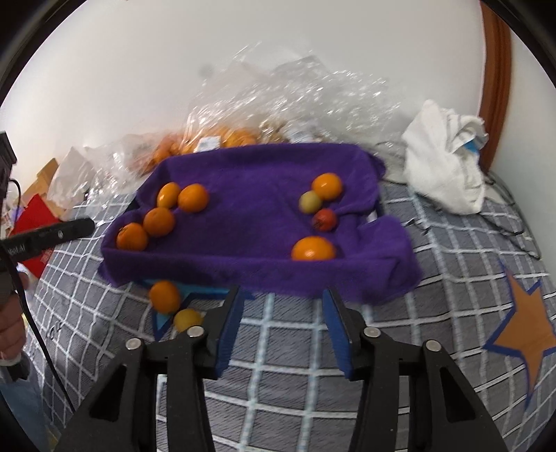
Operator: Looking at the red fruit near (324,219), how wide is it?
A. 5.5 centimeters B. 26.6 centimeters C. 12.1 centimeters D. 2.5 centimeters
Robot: D.
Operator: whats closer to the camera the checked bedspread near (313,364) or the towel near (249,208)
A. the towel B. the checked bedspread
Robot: B.
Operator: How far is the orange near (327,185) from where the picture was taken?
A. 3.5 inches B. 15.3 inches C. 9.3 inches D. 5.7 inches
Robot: C.
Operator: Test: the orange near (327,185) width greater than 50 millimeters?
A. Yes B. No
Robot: B.
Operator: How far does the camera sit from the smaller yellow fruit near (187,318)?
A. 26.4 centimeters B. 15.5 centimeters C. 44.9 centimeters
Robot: B.
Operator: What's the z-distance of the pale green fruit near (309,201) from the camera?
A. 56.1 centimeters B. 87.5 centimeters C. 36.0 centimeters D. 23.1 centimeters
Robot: D.
